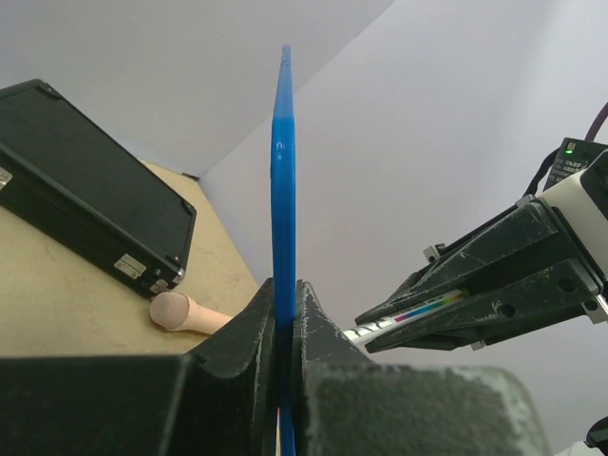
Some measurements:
At what distance from the camera does the point at (139,176) appear? Write numbers in words.
Answer:
fifty-six centimetres
Is the distance from the camera to the point at (562,290) smaller than the distance from the camera to the point at (383,248)?
Answer:
yep
How far is it from the point at (383,248) over to the point at (139,176)? Write numbers in words.
Answer:
forty-eight centimetres
Measure how far the point at (351,50) and the point at (400,77) are from each other. Write numbers in words.
Answer:
fourteen centimetres
From the camera, how far is the point at (320,94)? Write numbers in words.
Answer:
eighty-nine centimetres
